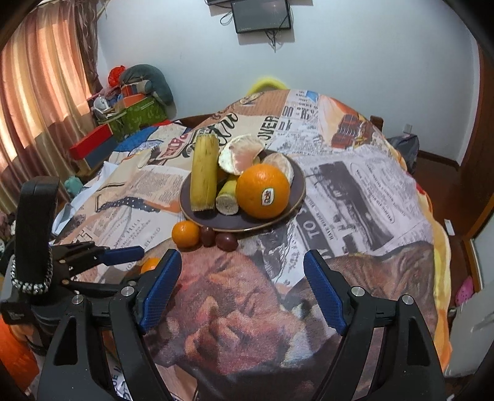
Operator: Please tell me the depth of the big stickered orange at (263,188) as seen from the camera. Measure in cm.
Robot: 20.3
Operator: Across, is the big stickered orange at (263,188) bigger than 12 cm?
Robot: no
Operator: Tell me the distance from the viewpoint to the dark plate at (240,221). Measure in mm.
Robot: 244
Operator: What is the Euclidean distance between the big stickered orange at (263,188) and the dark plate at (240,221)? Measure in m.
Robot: 0.061
